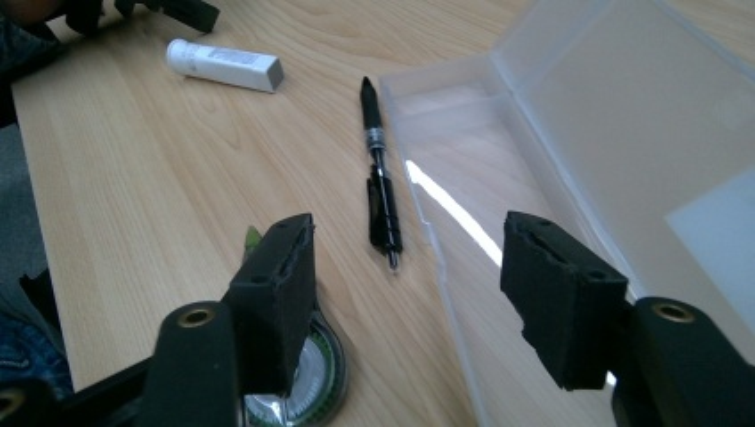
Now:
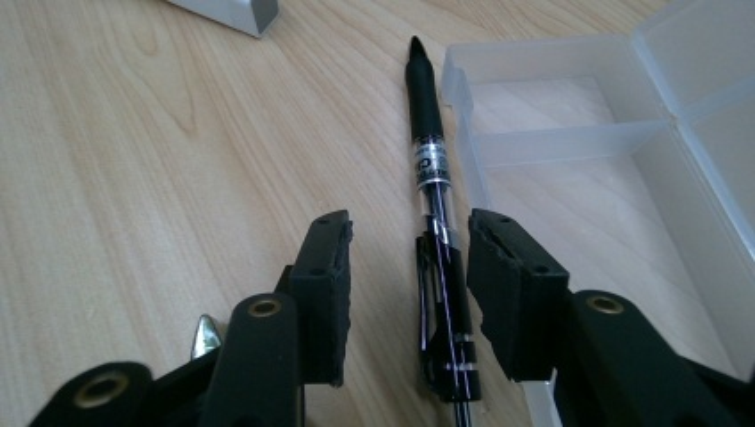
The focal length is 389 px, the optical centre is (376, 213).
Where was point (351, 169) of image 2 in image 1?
[331, 153]
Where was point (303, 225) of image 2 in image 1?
[304, 184]
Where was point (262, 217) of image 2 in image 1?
[281, 183]
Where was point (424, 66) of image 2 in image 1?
[370, 91]
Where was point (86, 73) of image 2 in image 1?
[177, 127]
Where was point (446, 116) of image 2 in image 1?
[385, 116]
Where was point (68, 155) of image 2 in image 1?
[171, 169]
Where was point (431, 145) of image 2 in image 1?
[373, 129]
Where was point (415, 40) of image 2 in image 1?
[366, 78]
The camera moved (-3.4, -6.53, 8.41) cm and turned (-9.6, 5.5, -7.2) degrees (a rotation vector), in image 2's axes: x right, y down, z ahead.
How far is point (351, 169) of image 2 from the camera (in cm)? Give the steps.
Same point in image 1: (331, 153)
Lens distortion: small
Corrected for the turn = (331, 153) rotated by (9.6, -5.5, 7.2) degrees = (303, 74)
Disparity in y = 74 − 169 = -95 px
Pixels from centre = 74 − 213 = -139 px
Depth = (focal length × move down − pixels from centre × move ahead) ÷ disparity = (389 × (-6.53) − (-139) × 8.41) ÷ (-95) = (-2540.17 − (-1168.99)) ÷ (-95) = -1371.18 ÷ (-95) = 14.4 cm
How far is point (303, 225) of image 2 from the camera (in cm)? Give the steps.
Same point in image 1: (304, 184)
Lens distortion: small
Corrected for the turn = (304, 184) rotated by (9.6, -5.5, 7.2) degrees = (271, 104)
Disparity in y = 104 − 225 = -121 px
Pixels from centre = 104 − 213 = -109 px
Depth = (focal length × move down − pixels from centre × move ahead) ÷ disparity = (389 × (-6.53) − (-109) × 8.41) ÷ (-121) = (-2540.17 − (-916.69)) ÷ (-121) = -1623.48 ÷ (-121) = 13.4 cm
